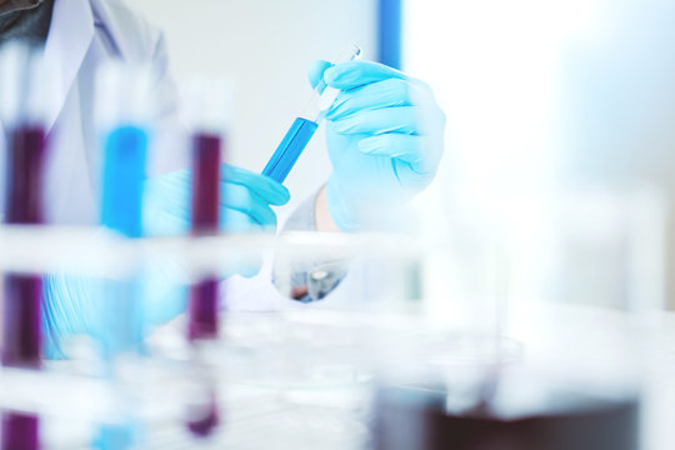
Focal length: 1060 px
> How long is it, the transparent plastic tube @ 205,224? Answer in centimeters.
17.1 centimetres.
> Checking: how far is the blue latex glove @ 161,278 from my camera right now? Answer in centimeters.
62.4 centimetres.
